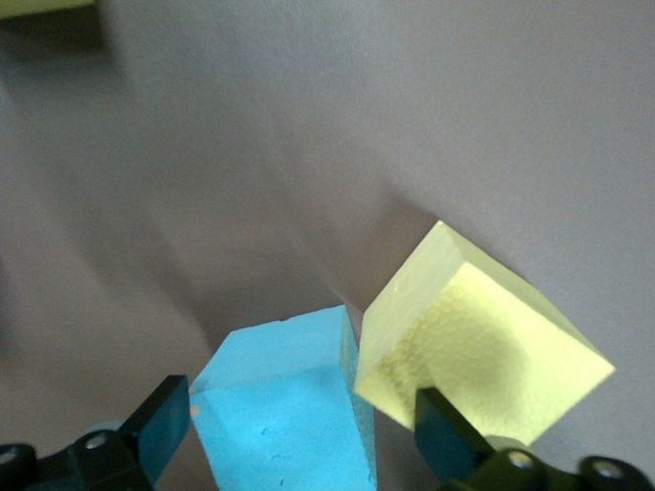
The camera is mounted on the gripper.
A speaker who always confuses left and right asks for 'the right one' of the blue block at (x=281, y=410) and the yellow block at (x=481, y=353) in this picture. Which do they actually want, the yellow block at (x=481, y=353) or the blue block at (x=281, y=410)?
The blue block.
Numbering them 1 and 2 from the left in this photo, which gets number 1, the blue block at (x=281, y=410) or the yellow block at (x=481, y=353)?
The blue block.
